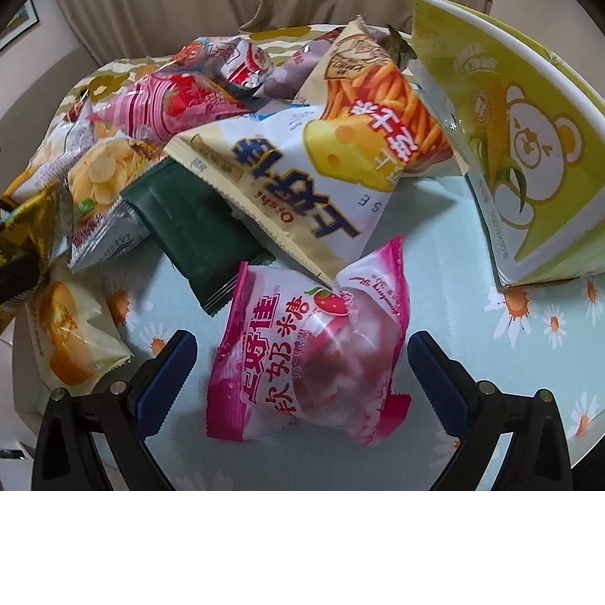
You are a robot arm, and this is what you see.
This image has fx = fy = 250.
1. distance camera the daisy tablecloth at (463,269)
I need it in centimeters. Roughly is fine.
14 centimeters
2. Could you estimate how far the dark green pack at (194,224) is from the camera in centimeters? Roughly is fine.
13 centimeters
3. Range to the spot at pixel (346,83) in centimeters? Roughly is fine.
10 centimeters
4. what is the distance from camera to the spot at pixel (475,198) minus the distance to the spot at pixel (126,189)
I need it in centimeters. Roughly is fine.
5 centimeters
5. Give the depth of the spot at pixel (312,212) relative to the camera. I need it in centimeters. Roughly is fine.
11 centimeters
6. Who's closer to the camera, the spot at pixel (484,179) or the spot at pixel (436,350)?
the spot at pixel (436,350)
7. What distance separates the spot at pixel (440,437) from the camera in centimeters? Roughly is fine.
9 centimeters
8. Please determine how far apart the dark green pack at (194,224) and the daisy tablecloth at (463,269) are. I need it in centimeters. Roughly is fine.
17 centimeters
